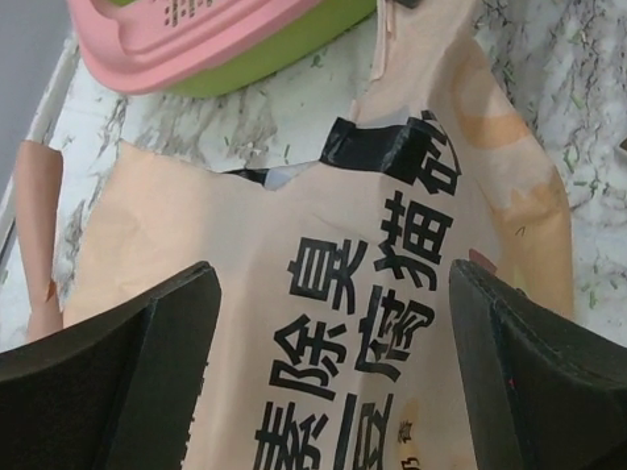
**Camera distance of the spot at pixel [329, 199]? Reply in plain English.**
The distance between the lens and the spot at pixel [329, 199] is 16.6 cm.

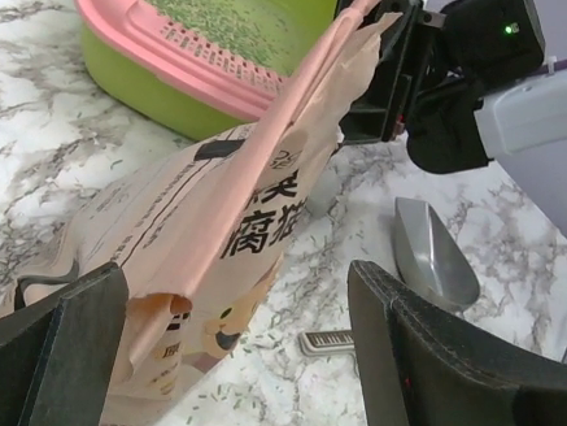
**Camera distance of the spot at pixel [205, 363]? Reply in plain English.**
The distance between the lens and the spot at pixel [205, 363] is 30.5 cm.

